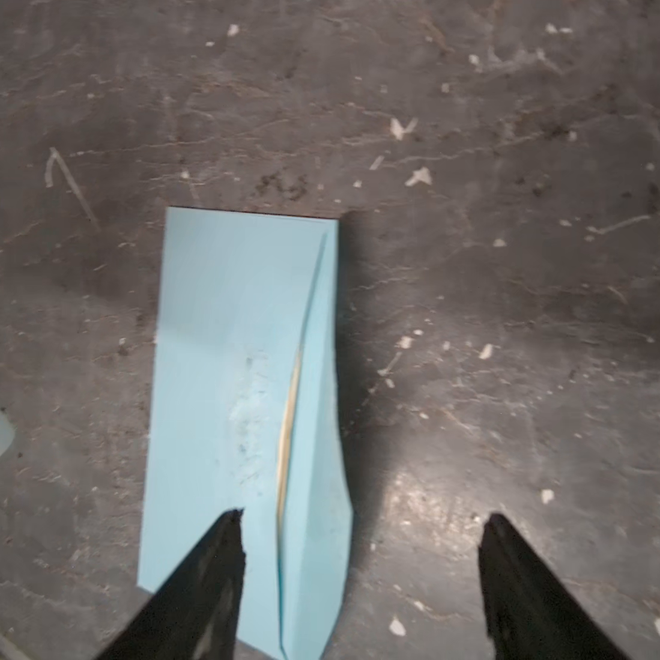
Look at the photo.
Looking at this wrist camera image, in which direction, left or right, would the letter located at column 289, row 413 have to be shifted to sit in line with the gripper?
right
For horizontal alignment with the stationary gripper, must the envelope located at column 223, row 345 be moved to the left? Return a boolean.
false
